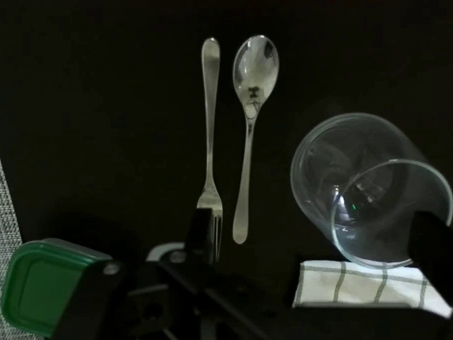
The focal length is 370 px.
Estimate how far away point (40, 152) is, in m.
0.294
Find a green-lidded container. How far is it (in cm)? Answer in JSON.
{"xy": [50, 261], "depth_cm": 29.4}
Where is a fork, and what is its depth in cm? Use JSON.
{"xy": [210, 65], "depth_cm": 27.3}
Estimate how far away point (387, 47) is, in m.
0.274
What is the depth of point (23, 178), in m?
0.302
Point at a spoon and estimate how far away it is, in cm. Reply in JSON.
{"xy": [255, 69], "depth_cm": 26.0}
